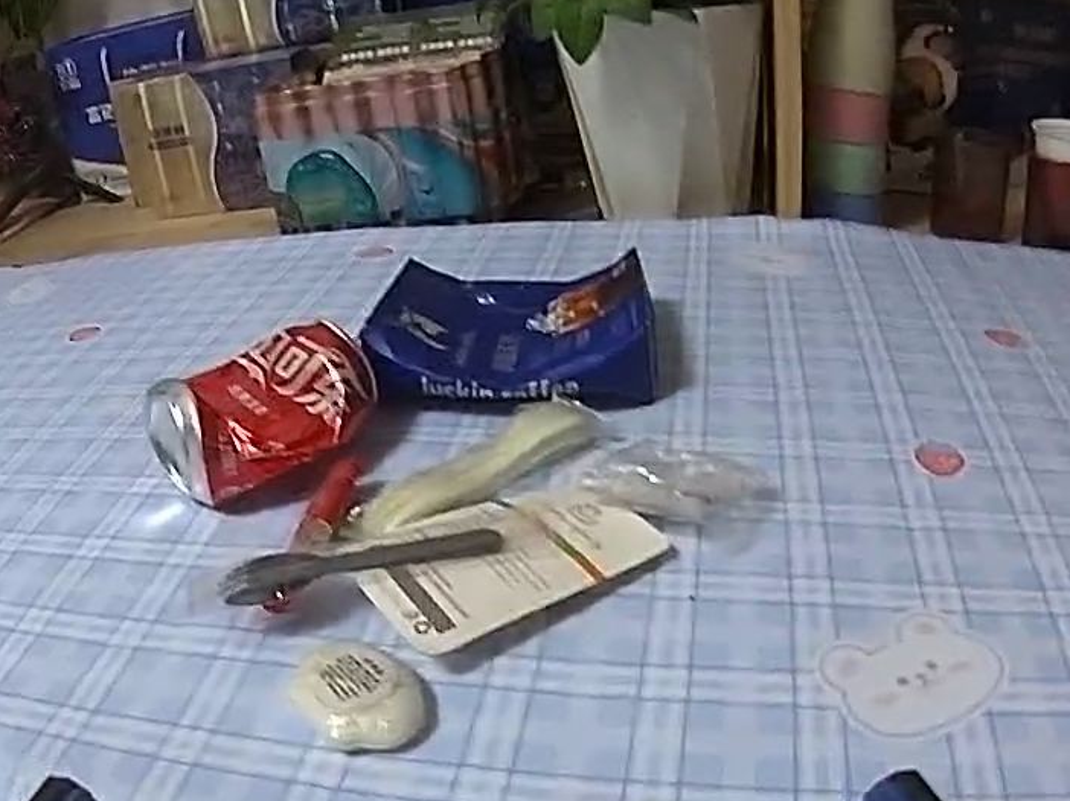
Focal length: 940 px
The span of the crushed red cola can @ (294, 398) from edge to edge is 0.107 m.
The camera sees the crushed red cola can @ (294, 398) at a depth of 0.437 m.
